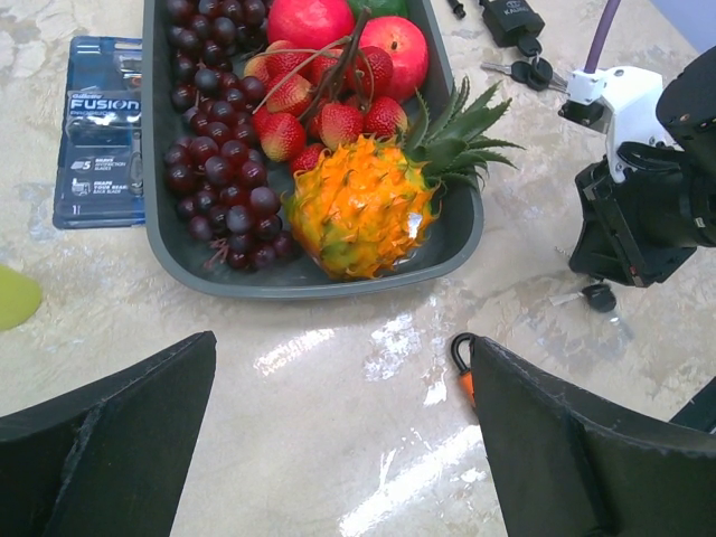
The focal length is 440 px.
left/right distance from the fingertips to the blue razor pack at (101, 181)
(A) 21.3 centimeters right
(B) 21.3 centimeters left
B

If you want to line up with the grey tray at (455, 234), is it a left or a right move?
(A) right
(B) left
A

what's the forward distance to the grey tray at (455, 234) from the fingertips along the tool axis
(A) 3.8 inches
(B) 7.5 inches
B

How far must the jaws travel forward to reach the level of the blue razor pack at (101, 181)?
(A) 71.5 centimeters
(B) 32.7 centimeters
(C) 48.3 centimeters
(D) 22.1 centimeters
D

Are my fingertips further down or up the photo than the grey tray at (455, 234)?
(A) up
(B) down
B

